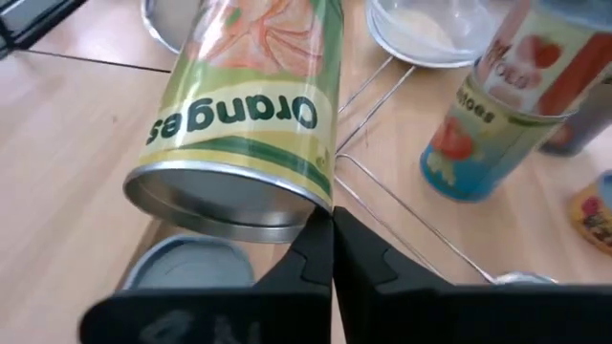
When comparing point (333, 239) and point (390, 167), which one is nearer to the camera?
point (333, 239)

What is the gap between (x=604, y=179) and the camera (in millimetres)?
243

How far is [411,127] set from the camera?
1.014 feet

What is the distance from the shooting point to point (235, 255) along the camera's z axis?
164 millimetres

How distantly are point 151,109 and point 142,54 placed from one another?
162 millimetres

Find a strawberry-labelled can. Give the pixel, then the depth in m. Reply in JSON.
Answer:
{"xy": [535, 65], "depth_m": 0.165}

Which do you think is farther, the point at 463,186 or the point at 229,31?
the point at 463,186

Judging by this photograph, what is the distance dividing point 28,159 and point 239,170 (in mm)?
214

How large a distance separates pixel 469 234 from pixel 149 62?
370 mm

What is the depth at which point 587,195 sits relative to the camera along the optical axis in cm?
24.4

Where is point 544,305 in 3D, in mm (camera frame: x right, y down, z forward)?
(26, 15, 34)

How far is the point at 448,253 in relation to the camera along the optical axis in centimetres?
23.0

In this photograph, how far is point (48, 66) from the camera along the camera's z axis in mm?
269

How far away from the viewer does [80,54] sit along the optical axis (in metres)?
0.353

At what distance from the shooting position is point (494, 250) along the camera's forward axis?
0.767 ft

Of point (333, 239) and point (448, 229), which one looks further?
point (448, 229)

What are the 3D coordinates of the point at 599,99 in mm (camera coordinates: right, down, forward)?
(237, -58, 248)

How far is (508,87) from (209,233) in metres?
0.184
